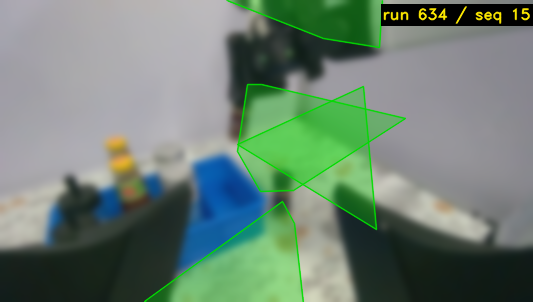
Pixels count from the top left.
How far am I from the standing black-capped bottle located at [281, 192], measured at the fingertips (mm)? 388 millimetres
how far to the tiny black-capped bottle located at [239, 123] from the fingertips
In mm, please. 394 millimetres
